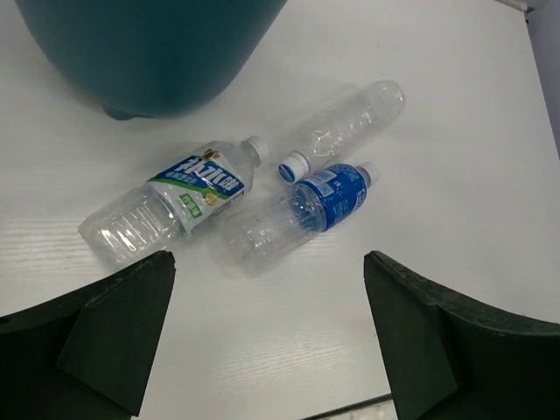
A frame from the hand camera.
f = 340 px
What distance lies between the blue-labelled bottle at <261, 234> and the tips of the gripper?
approximately 226 mm
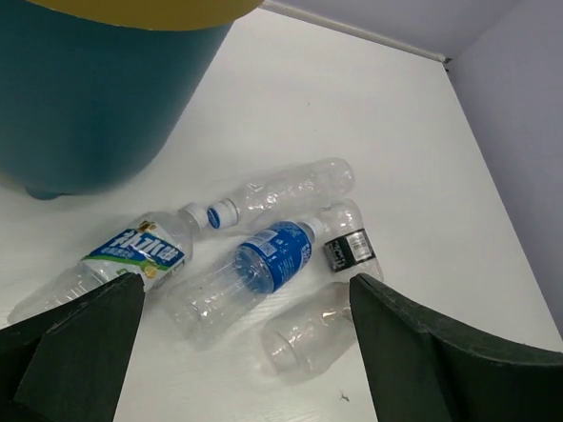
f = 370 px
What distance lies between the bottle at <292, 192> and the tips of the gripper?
approximately 303 mm
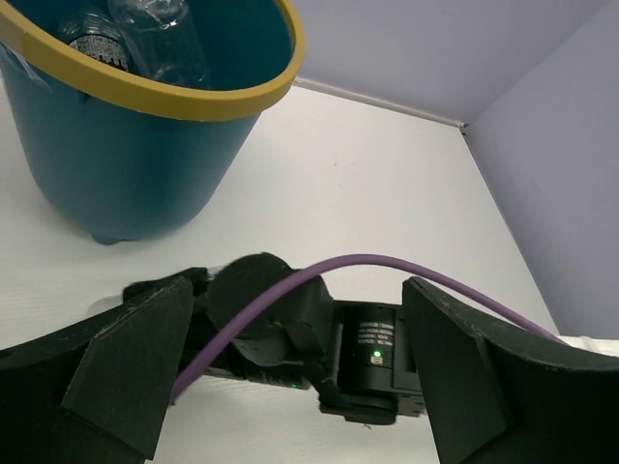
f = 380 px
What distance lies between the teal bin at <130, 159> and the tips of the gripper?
approximately 217 mm
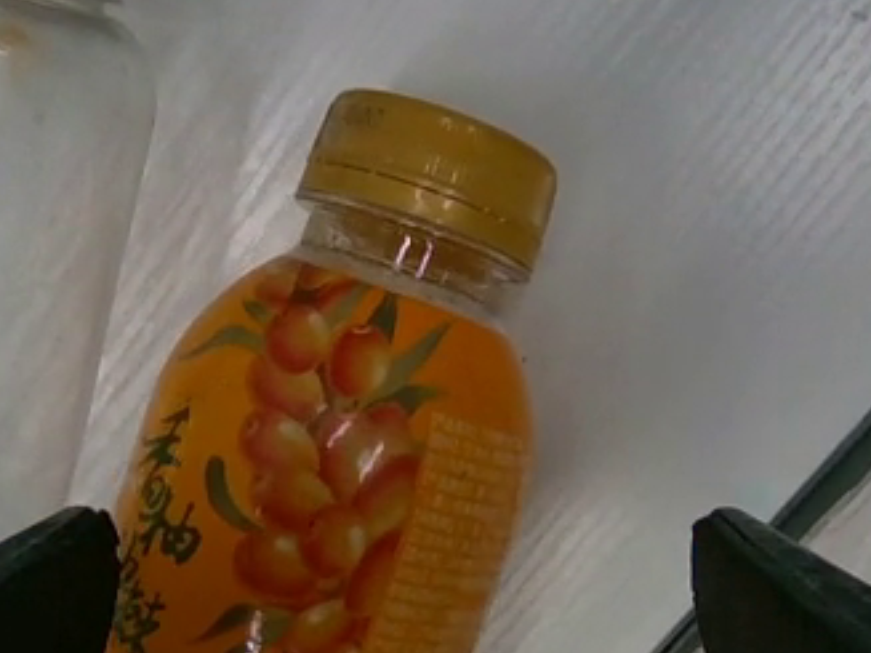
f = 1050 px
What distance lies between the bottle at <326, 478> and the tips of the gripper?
approximately 14 mm
